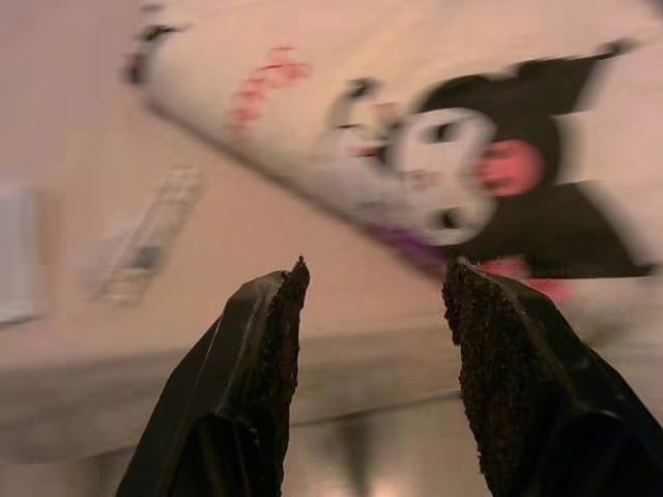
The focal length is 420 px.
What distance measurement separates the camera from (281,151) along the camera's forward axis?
1.262ft

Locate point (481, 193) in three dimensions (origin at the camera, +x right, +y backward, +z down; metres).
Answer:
(0.109, -0.304, -0.038)

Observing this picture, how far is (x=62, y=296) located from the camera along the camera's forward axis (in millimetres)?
413

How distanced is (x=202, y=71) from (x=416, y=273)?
11.31 inches

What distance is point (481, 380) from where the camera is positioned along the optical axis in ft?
0.280

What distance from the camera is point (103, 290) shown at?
0.413 metres

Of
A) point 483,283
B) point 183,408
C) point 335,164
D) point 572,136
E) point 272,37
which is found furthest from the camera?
point 272,37

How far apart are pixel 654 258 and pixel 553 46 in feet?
0.619

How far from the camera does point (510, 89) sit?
12.72 inches

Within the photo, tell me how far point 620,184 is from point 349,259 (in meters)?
0.221

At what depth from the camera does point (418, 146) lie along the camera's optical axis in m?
0.327

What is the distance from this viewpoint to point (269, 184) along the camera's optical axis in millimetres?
444

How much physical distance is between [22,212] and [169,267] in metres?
0.182

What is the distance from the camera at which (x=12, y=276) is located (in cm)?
42.0

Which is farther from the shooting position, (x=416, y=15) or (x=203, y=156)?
(x=203, y=156)

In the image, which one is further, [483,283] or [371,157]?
[371,157]

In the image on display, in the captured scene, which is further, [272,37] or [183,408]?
[272,37]

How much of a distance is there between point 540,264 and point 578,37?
0.197 m

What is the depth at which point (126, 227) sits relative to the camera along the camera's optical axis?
0.441m

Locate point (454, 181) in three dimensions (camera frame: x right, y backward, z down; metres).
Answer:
(0.091, -0.312, -0.047)

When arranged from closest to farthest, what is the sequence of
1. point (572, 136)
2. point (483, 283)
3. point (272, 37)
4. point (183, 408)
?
point (183, 408)
point (483, 283)
point (572, 136)
point (272, 37)

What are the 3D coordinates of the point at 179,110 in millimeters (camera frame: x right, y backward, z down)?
(-165, -452, -147)

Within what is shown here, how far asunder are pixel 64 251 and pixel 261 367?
45.2 cm
